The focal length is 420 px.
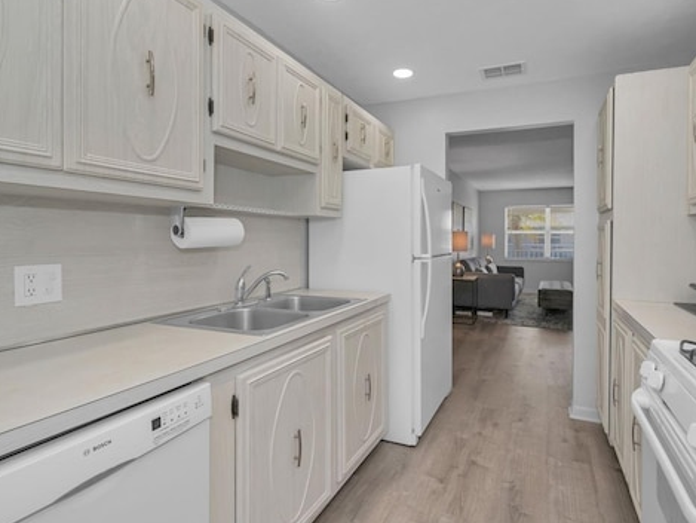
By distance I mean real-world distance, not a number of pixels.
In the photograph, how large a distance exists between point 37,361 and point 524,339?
17.0ft

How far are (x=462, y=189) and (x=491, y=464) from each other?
7.09 metres

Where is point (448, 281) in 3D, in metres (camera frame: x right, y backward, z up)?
(0.80, -3.25, -0.16)

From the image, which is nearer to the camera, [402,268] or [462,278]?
[402,268]

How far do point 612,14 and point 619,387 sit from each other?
203 centimetres

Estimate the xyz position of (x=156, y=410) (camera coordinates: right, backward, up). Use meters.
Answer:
(-0.46, -1.03, -0.36)

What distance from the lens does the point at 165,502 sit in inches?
41.6

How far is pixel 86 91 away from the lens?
125 centimetres

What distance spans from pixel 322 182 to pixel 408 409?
1.50 metres

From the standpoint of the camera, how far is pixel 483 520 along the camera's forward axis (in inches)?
73.0

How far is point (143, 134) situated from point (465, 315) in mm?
6145

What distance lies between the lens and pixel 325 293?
2636 millimetres

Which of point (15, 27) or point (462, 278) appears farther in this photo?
point (462, 278)

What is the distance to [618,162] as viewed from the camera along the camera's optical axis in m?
2.29

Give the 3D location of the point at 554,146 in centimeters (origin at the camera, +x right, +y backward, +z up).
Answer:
(294, -582, 163)

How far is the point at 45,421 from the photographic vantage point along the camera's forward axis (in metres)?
0.83

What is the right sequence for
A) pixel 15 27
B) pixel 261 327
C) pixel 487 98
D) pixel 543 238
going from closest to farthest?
1. pixel 15 27
2. pixel 261 327
3. pixel 487 98
4. pixel 543 238

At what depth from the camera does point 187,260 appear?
1992 millimetres

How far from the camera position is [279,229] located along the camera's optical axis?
2.68m

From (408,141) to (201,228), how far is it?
2.40 metres

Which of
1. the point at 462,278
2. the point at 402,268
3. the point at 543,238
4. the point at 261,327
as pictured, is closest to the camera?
the point at 261,327

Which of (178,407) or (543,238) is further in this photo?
(543,238)

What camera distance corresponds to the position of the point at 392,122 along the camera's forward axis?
3.78 metres
